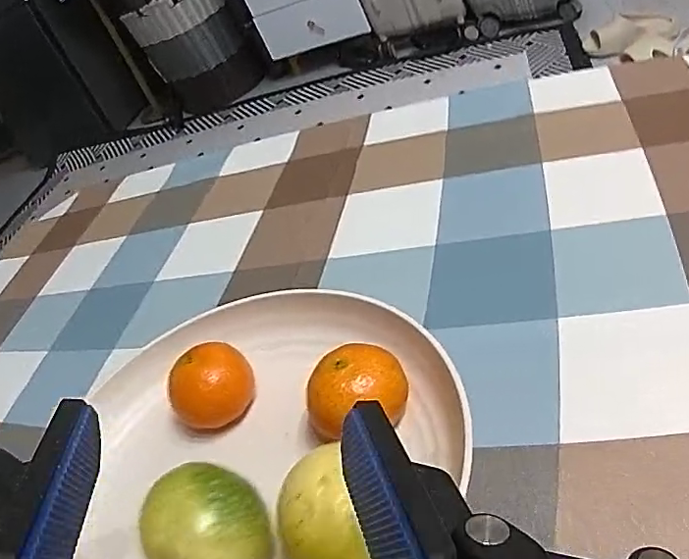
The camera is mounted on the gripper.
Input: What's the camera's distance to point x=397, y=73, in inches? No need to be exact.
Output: 78
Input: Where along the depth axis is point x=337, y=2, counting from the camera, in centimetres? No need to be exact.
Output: 209
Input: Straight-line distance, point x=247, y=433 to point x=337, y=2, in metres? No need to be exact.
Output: 2.11
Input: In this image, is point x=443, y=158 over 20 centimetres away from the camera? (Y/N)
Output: Y.
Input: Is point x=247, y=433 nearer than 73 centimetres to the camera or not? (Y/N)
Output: Y.
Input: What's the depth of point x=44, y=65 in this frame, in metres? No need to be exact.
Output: 2.52
